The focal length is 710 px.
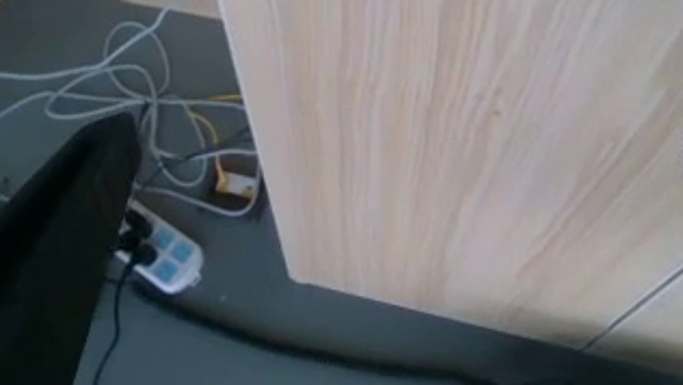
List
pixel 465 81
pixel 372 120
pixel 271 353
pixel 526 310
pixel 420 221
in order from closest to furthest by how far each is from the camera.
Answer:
pixel 465 81 → pixel 372 120 → pixel 420 221 → pixel 526 310 → pixel 271 353

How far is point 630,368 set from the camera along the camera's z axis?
1023mm

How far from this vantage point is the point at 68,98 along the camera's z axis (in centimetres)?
120.1

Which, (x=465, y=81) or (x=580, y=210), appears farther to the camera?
(x=580, y=210)

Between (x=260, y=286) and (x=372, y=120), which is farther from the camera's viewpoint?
(x=260, y=286)

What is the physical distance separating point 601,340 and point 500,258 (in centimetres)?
26.5

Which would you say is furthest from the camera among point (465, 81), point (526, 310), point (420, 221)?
point (526, 310)

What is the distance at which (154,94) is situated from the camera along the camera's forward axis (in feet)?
3.948

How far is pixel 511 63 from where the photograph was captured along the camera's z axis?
483mm

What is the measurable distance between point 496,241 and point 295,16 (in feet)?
1.188

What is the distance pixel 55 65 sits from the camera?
122.7 cm

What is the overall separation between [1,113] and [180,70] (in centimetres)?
29.6

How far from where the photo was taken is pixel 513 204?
0.663 m

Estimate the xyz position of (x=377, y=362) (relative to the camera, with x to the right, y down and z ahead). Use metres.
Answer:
(0.054, 0.240, 1.035)

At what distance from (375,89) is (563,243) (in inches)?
11.29

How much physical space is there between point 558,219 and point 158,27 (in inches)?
33.27

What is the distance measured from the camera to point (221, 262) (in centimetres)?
109.4

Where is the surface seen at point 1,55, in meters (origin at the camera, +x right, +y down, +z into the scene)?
(-0.575, -0.235, 1.235)

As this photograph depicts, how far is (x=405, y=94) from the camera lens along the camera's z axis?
0.547m

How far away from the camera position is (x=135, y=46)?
124.2 centimetres

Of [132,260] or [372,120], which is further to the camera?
[132,260]

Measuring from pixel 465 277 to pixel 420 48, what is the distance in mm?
428

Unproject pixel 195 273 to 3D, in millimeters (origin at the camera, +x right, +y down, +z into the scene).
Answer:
(-211, 118, 1074)
